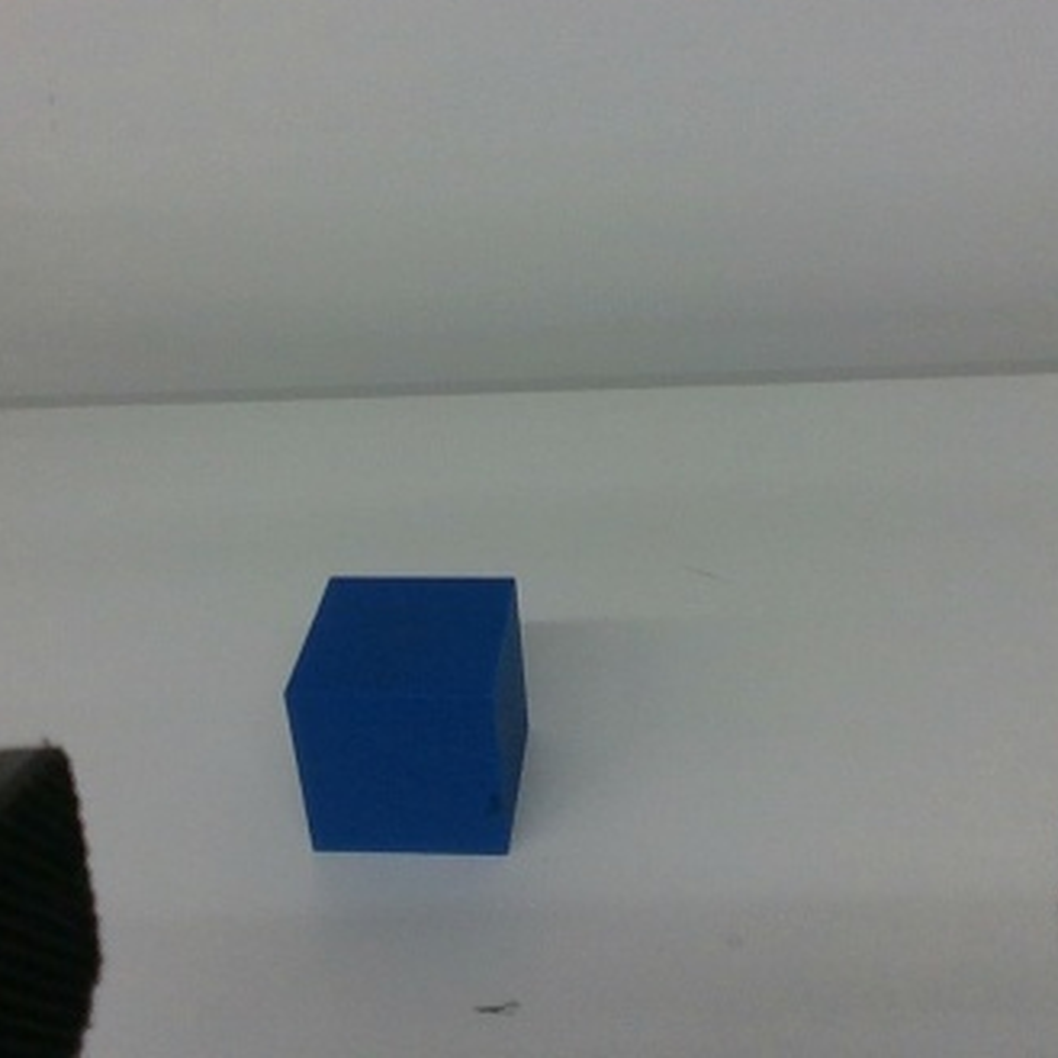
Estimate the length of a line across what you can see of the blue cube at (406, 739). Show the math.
True size ≈ 6.8 cm
Opposite edges: (404, 849), (409, 579)
Size in the image = √((409 - 404)² + (849 - 579)²) = 270 px
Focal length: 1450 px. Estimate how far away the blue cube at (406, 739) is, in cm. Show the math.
Distance from the camera = focal length · true size / size in the image = 1450 · 6.8 / 270 = 36.5 cm
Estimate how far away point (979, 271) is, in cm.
63.3
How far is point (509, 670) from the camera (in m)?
0.371
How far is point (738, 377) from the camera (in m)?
0.664
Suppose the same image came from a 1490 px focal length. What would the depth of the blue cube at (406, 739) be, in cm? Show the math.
Distance from the camera = focal length · true size / size in the image = 1490 · 6.8 / 270 = 37.5 cm
